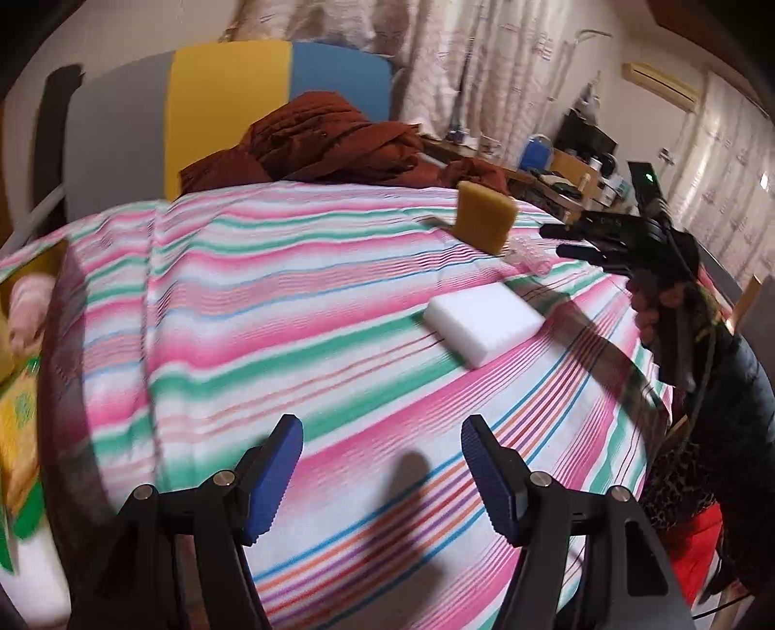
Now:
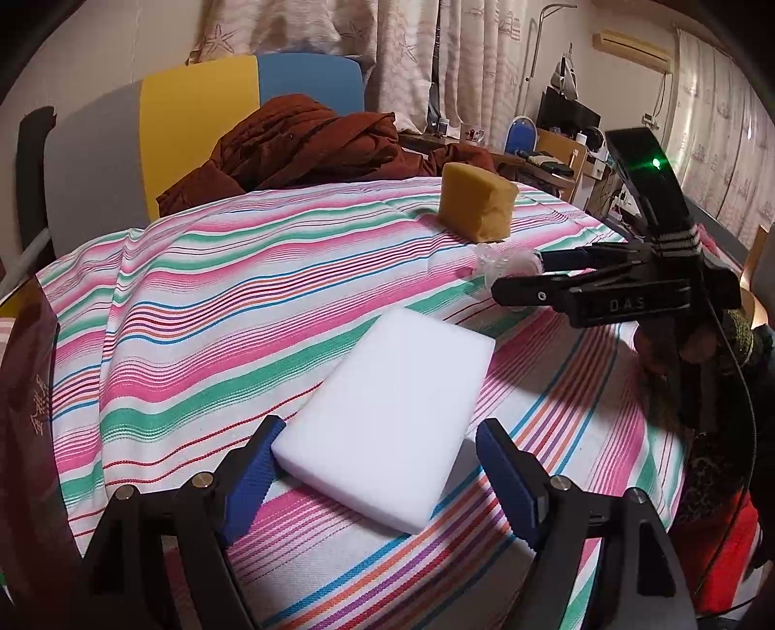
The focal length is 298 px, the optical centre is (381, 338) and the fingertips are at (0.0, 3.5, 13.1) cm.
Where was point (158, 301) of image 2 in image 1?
[199, 279]
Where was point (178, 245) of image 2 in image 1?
[212, 227]
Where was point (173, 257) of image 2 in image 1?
[208, 238]
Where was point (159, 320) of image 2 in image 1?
[201, 296]
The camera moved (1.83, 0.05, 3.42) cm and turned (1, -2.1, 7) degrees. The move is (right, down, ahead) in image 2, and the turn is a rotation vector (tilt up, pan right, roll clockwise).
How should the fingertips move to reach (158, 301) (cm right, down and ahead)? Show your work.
Match in image 1: (199, 279)
Lens distortion: too large to triangulate
Depth by eye ≈ 15.2 cm
Right of the camera ≈ -14.4 cm
Down from the camera ≈ -2.4 cm
From the fingertips = (right, down, depth) − fingertips = (-14.4, -2.4, 15.2) − (0.0, 3.5, 13.1) = (-14.4, -5.9, 2.1) cm
Between the fingers? no
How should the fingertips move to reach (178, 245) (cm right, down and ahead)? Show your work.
Match in image 1: (212, 227)
Lens distortion: too large to triangulate
Depth by eye ≈ 20.4 cm
Right of the camera ≈ -17.4 cm
Down from the camera ≈ -7.9 cm
From the fingertips = (right, down, depth) − fingertips = (-17.4, -7.9, 20.4) − (0.0, 3.5, 13.1) = (-17.4, -11.4, 7.3) cm
Between the fingers? no
